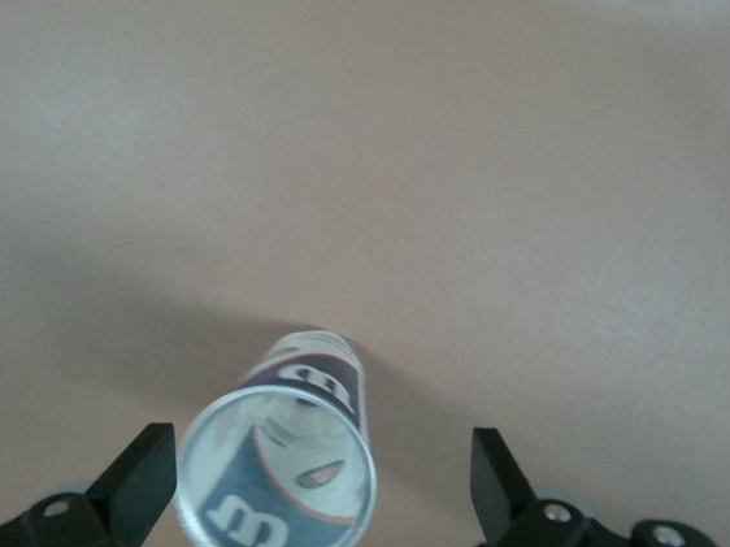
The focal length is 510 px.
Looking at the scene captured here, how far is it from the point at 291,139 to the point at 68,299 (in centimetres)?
21.9

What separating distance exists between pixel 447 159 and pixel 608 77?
5.70 inches

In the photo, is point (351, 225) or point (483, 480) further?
point (351, 225)

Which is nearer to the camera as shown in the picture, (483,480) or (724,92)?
(483,480)

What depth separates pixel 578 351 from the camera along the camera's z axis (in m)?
0.400

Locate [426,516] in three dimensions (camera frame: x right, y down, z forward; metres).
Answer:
(0.049, 0.192, 0.400)

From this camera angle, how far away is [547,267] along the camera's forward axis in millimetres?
399

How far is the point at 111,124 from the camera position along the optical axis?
1.291 feet

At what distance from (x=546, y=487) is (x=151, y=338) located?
1.095 feet

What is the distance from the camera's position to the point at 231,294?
1.300 feet

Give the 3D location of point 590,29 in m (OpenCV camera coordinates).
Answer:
(0.180, -0.195, 0.398)

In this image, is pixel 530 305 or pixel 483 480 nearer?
pixel 483 480

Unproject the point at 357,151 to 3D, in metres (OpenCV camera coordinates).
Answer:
(-0.006, -0.097, 0.397)

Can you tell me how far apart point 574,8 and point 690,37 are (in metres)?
0.095

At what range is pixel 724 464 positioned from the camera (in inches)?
15.87

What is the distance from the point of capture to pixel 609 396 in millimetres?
401

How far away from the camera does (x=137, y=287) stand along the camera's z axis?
395 millimetres

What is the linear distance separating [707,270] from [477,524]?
0.271m

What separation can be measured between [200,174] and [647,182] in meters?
0.355

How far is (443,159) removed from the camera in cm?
39.8

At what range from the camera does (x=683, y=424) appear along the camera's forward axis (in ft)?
1.319
